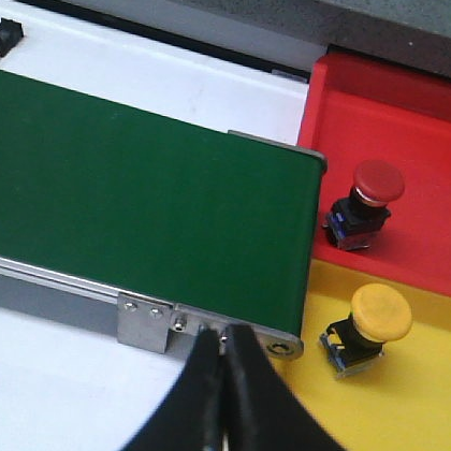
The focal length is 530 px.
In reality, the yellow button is 3.5 centimetres wide.
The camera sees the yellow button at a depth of 31.7 centimetres.
